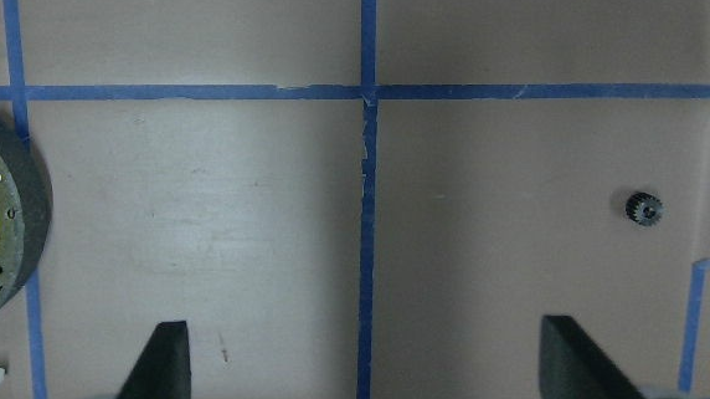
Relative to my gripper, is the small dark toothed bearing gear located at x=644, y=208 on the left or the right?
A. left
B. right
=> B.
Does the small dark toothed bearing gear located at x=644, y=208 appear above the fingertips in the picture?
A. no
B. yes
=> B.
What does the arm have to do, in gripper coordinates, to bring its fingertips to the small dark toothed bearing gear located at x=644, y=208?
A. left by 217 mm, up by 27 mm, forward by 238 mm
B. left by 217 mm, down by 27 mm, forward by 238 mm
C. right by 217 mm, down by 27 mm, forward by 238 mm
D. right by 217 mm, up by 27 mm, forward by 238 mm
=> C.
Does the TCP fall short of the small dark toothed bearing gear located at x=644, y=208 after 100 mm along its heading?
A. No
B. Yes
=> B.
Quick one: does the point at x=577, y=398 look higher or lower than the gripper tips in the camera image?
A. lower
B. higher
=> A.
